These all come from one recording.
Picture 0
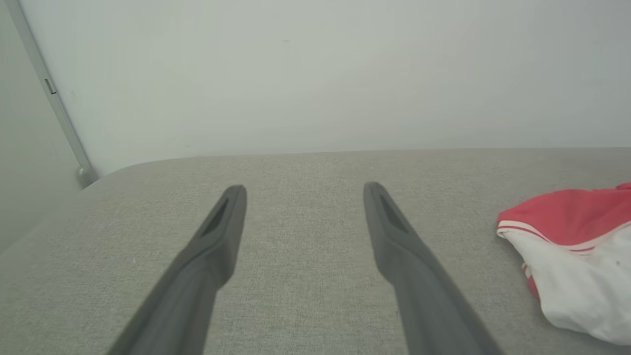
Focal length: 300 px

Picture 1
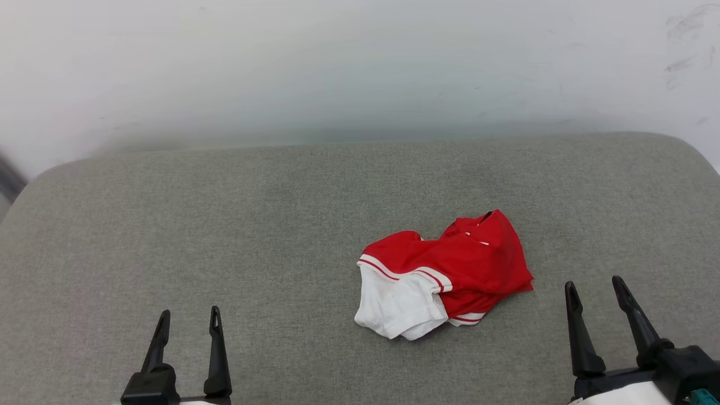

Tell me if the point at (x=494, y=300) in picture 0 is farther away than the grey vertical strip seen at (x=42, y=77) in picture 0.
No.
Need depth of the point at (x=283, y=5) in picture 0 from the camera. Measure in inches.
The range from the camera to the point at (x=283, y=5) in picture 0 is 22 inches.
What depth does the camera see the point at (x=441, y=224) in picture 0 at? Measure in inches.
Along the camera's viewing axis, the point at (x=441, y=224) in picture 0 is 11 inches out.
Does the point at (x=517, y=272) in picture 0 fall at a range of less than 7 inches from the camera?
No.
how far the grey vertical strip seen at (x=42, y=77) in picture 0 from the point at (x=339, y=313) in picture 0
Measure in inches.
Between the grey vertical strip seen at (x=42, y=77) in picture 0 and the point at (x=339, y=313) in picture 0, the distance is 32 inches.
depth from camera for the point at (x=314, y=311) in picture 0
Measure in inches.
The point at (x=314, y=311) in picture 0 appears at a camera distance of 9 inches.
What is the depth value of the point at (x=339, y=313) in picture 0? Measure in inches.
The scene depth at the point at (x=339, y=313) in picture 0 is 9 inches.
